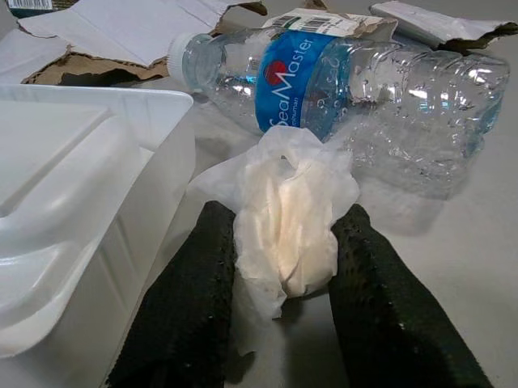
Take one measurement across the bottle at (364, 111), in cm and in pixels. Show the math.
Physical size ≈ 14.6 cm
Endpoints: (186, 85), (488, 130)
Size in the image = sqrt((488 - 186)^2 + (130 - 85)^2) = 305 px
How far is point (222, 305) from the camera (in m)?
0.065
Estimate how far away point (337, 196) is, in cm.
9.2
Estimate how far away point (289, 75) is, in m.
0.134
